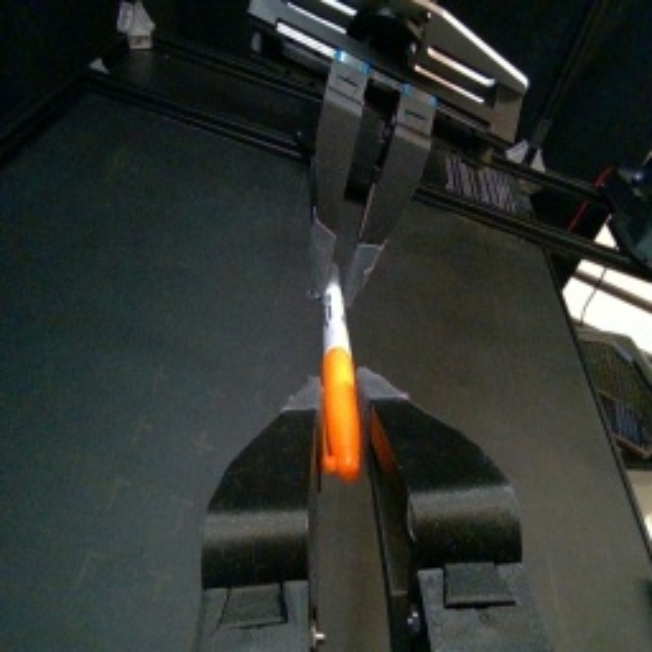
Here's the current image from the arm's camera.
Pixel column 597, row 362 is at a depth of 30.9in.
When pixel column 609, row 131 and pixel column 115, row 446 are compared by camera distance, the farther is pixel column 609, row 131.
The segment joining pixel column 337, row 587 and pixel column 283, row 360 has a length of 6.6in.
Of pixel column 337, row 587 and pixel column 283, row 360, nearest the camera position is pixel column 337, row 587.
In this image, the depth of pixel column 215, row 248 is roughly 18.4in.
